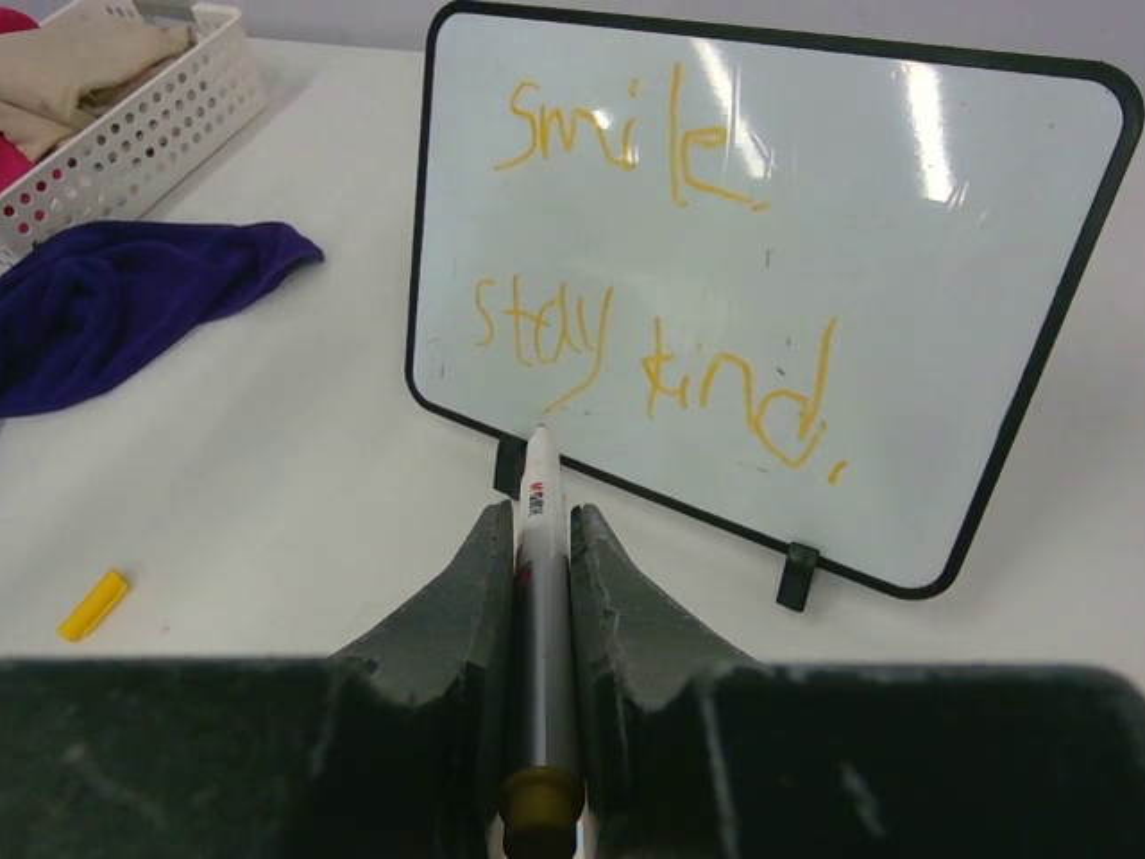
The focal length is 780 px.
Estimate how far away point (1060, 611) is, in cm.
34.6
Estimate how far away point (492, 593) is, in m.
0.099
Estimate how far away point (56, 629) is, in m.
0.421
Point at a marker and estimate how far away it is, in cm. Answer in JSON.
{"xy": [542, 782], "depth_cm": 8.1}
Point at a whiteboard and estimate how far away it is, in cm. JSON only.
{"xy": [759, 224], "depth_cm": 32.0}
